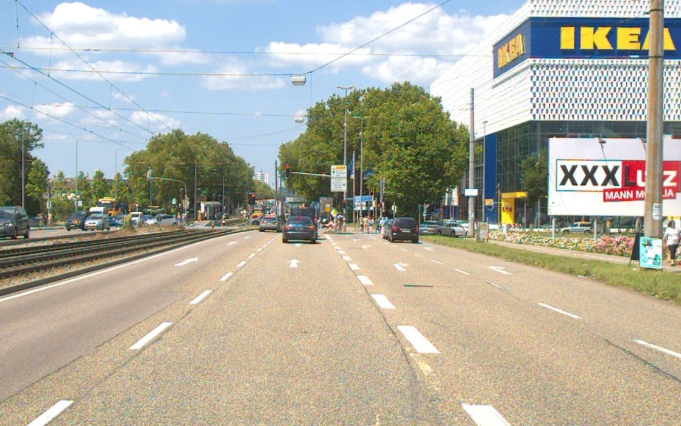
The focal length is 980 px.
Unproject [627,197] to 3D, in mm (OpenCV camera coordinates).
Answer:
(16493, -831, 56732)

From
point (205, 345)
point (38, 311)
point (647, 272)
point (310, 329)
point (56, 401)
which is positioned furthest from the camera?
point (647, 272)

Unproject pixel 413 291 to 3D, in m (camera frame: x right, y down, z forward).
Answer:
(1.56, 1.58, 20.91)

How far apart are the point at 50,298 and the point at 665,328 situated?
10.4 m

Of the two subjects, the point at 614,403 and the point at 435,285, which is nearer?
the point at 614,403

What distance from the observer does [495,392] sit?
8.61 metres

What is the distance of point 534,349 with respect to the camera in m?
11.8

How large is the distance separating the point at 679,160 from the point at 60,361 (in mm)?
51317

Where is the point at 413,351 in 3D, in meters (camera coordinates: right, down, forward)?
(0.83, 1.50, 11.18)

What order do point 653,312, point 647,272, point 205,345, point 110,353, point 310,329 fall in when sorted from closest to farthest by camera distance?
point 110,353 < point 205,345 < point 310,329 < point 653,312 < point 647,272

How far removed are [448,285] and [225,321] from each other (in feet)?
31.7

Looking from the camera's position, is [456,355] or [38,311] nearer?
[456,355]

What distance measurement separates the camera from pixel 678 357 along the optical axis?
11.5m

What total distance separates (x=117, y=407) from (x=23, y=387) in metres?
1.33

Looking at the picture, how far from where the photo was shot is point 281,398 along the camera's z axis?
8.35m

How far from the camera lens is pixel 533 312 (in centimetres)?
1687

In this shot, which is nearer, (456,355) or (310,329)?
(456,355)

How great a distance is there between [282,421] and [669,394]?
3.83 meters

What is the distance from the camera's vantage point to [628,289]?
2333cm

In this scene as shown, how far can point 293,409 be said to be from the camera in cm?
776

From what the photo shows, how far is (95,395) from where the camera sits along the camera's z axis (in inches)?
323

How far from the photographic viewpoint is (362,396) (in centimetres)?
830

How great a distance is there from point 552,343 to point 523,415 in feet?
16.1
